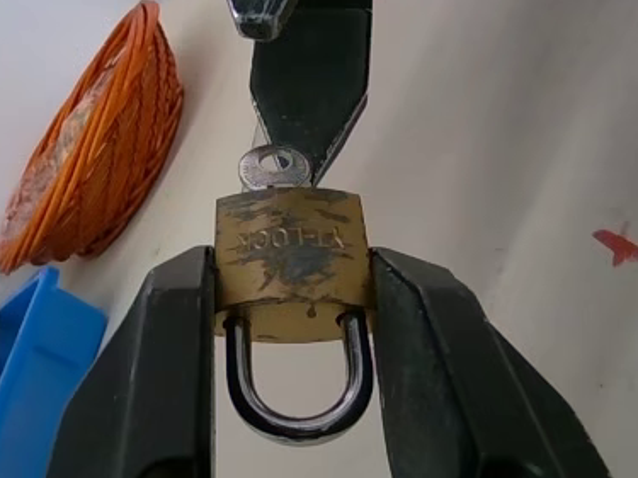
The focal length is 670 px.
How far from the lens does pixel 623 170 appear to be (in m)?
0.185

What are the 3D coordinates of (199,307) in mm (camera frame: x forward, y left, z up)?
(78, 14, -8)

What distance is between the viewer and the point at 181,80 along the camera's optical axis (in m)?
0.599

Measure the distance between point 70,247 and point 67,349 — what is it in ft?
0.377

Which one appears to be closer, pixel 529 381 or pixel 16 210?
pixel 529 381

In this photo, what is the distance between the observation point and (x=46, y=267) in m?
0.442

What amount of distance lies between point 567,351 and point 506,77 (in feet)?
0.363

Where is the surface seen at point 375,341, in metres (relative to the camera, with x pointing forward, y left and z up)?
(0.095, -0.008, -0.014)

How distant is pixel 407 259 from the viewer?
9.5cm

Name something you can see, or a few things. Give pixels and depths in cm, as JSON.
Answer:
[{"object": "brass padlock", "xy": [293, 264], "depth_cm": 9.3}, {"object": "key", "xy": [271, 165], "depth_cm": 11.3}]

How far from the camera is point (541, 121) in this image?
0.218m

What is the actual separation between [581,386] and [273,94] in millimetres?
100

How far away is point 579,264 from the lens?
18.2cm

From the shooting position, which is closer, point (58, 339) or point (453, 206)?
point (453, 206)

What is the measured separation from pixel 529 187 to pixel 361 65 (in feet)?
0.283

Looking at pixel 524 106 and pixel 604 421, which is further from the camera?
pixel 524 106

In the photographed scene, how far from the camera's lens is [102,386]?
0.067 metres

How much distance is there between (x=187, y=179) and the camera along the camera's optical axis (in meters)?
0.464
